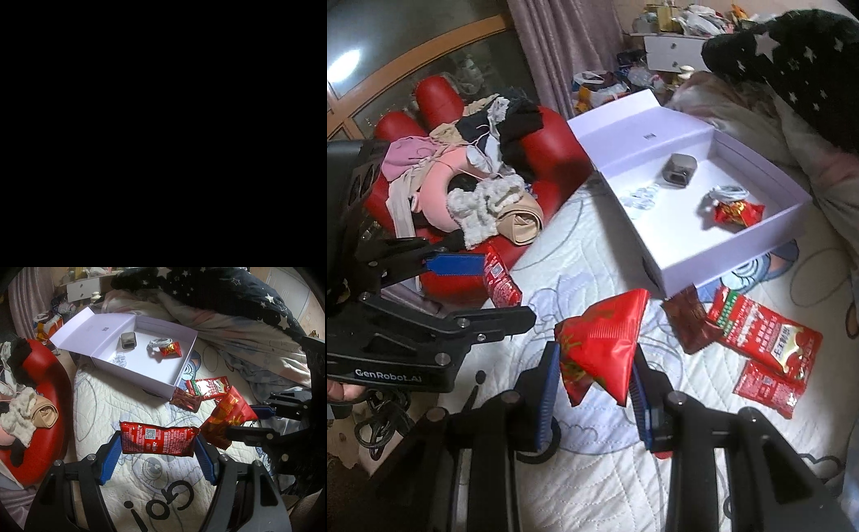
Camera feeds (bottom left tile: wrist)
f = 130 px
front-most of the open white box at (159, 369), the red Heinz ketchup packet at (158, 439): the red Heinz ketchup packet
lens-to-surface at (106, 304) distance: 14.8 inches
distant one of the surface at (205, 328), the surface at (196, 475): the surface at (205, 328)
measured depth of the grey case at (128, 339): 13.1 inches
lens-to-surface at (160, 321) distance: 13.8 inches
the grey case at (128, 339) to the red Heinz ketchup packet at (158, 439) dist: 12.6 inches
